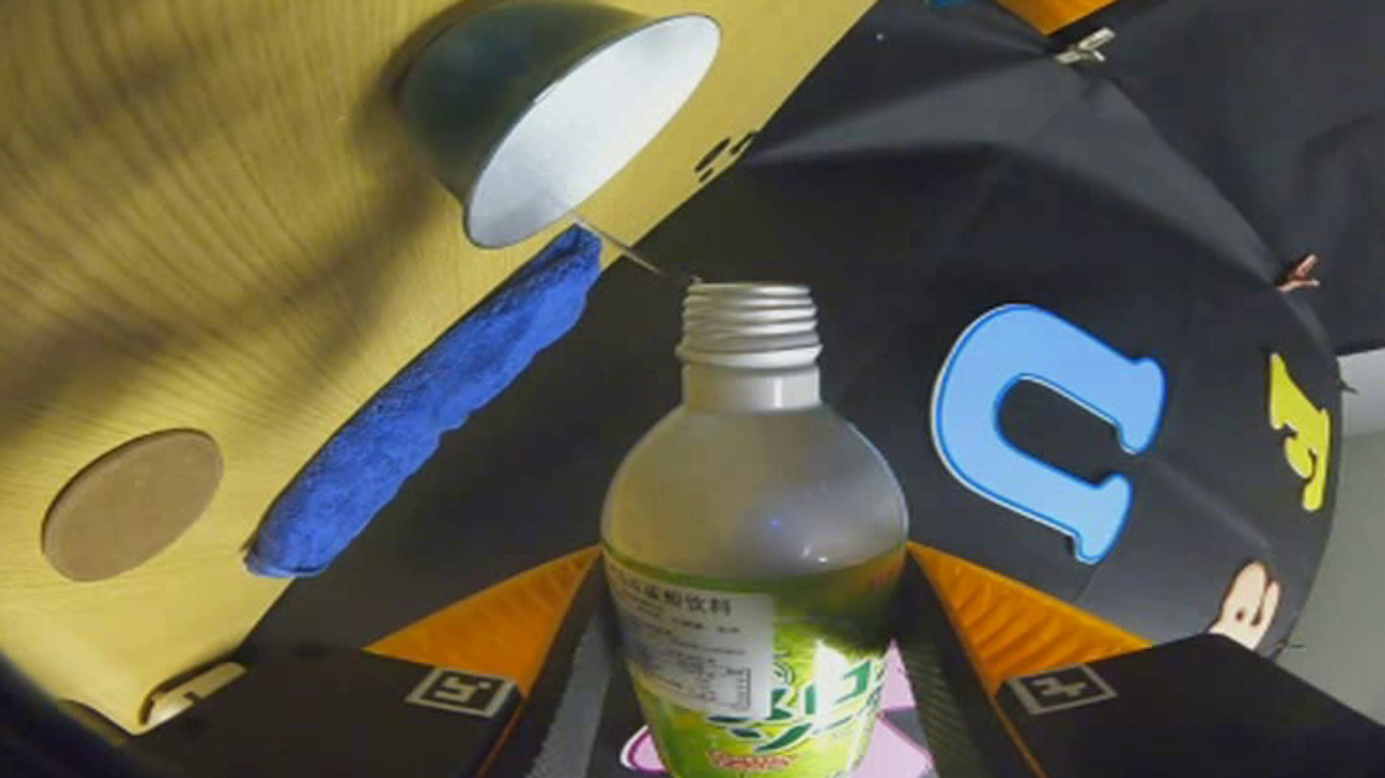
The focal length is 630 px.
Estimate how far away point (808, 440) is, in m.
0.12
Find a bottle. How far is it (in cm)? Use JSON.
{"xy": [756, 497], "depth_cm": 11.0}
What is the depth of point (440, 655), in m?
0.09
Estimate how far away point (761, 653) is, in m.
0.11
